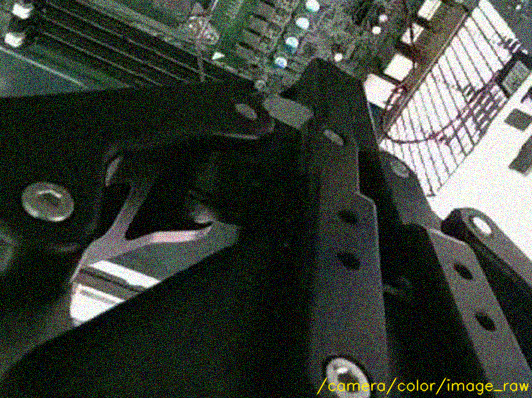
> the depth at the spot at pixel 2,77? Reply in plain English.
The image puts the spot at pixel 2,77 at a depth of 13.6 inches.
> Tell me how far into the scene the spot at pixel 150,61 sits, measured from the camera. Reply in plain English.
The camera sees the spot at pixel 150,61 at a depth of 14.4 inches.
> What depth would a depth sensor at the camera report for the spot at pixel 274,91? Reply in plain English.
In camera coordinates, the spot at pixel 274,91 has a depth of 14.8 inches.
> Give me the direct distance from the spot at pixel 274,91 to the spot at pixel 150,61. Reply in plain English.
A straight line from the spot at pixel 274,91 to the spot at pixel 150,61 would be 3.2 inches long.
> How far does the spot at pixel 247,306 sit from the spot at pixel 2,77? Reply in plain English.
As the crow flies, the spot at pixel 2,77 to the spot at pixel 247,306 is 12.5 inches.
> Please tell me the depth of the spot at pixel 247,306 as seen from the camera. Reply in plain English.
The image puts the spot at pixel 247,306 at a depth of 3.2 inches.
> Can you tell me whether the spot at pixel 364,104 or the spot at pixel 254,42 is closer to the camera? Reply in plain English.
In the comparison between the spot at pixel 364,104 and the spot at pixel 254,42, the closer to the camera is the spot at pixel 364,104.
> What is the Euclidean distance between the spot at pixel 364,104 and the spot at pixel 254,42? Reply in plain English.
Measured in 3D, the distance from the spot at pixel 364,104 to the spot at pixel 254,42 is 8.5 inches.
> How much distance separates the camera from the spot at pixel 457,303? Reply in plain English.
The camera's distance to the spot at pixel 457,303 comes out to 3.5 inches.
